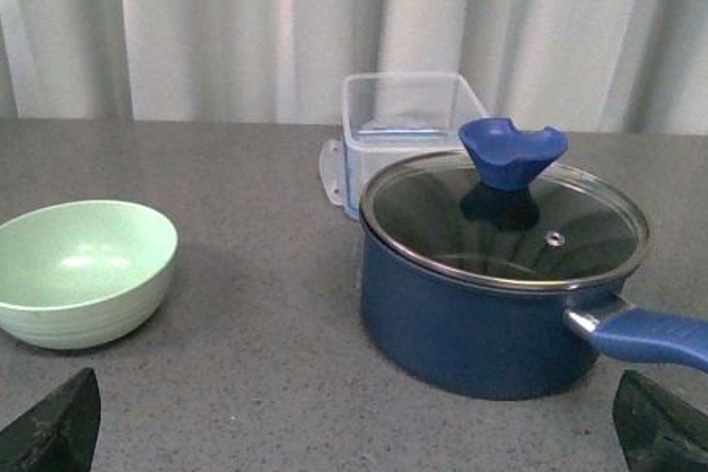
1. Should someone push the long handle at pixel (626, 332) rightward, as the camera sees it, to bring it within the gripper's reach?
No
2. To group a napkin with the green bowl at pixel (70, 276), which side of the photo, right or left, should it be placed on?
Left
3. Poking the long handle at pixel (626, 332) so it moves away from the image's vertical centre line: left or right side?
Left
